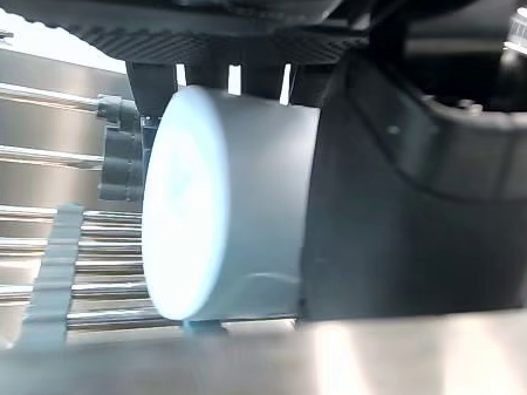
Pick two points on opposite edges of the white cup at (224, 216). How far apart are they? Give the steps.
True size ≈ 5.7 cm
Edges: (212, 321), (238, 96)
Apparent size = sqrt((238 - 212)^2 + (321 - 96)^2) = 226 px
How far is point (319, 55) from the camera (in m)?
0.078
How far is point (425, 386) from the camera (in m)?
0.043
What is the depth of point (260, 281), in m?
0.080
